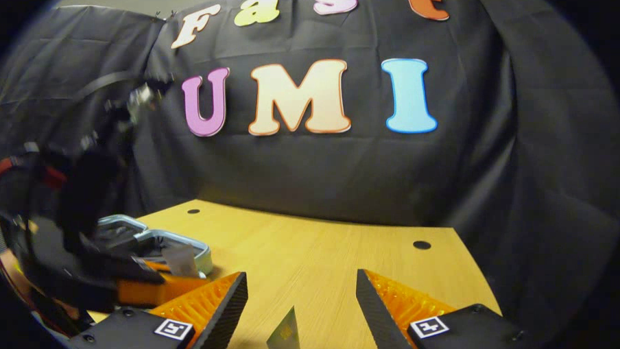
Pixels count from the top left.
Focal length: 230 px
The distance from the camera to the surface at x=344, y=297 is thirty-seven centimetres.
The segment joining the surface at x=344, y=297 and the table at pixel x=303, y=254 has a length of twenty centimetres.
The table at pixel x=303, y=254 has a depth from the camera of fifty-five centimetres.
The range from the camera to the surface at x=210, y=294 is eleven centimetres.
The distance between the camera and the surface at x=204, y=201 comes out to ninety-one centimetres.
The surface at x=258, y=249 lies at a distance from the surface at x=204, y=201 of about forty-nine centimetres.
The camera sees the surface at x=387, y=40 at a depth of sixty-five centimetres.
